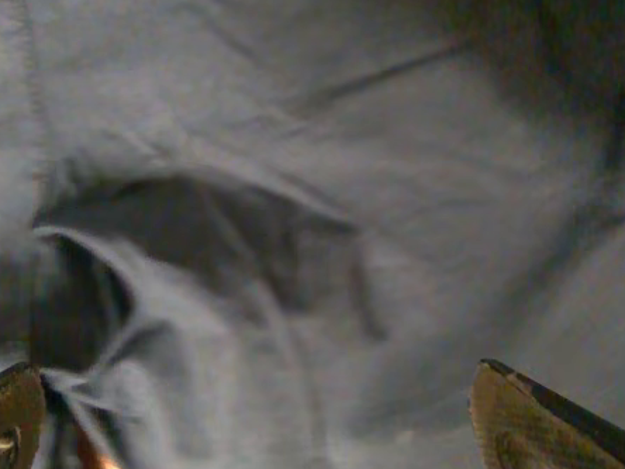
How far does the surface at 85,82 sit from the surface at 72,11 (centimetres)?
3.1 centimetres
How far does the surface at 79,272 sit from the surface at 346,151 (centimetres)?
14.2 centimetres
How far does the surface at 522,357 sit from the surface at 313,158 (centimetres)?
12.5 centimetres
